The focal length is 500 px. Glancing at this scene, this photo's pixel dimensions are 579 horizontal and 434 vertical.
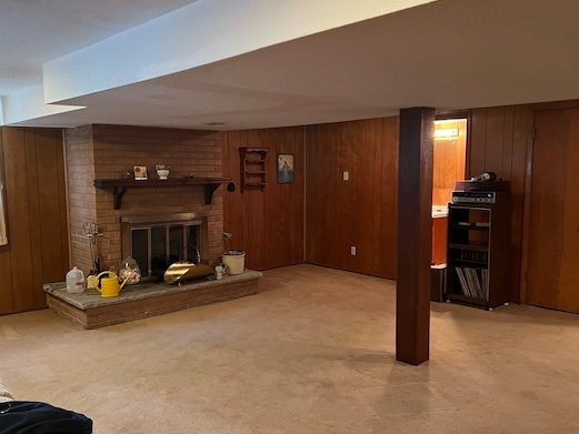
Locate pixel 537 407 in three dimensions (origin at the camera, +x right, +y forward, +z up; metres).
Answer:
(1.45, 2.87, -1.12)

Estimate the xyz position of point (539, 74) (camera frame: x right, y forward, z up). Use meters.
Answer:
(1.11, 2.22, 0.63)

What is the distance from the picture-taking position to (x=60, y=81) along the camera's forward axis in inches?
118

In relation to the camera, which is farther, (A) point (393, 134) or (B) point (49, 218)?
(A) point (393, 134)

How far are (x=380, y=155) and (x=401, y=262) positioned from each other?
3.06 m

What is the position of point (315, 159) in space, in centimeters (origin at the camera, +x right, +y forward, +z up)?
(37, 725, 84)

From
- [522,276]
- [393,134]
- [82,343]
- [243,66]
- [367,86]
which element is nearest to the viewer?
[243,66]

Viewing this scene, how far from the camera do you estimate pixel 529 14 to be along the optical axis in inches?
53.7

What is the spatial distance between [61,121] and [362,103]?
2.80m

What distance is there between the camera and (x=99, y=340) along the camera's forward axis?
406 centimetres

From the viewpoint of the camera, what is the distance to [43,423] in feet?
5.70

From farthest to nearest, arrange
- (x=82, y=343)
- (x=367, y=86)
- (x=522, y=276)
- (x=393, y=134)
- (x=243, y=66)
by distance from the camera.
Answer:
(x=393, y=134), (x=522, y=276), (x=82, y=343), (x=367, y=86), (x=243, y=66)

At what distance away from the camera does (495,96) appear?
288cm

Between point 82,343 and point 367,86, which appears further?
point 82,343

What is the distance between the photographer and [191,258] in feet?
18.0

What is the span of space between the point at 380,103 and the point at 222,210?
127 inches

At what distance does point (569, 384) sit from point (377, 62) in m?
2.54

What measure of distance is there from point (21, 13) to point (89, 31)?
13.5 inches

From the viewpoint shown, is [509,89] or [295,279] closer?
[509,89]

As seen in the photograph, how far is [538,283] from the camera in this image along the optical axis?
4.91m

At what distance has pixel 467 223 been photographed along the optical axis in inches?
199

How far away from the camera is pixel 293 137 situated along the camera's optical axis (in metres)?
7.18

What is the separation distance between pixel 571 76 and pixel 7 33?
2627 millimetres
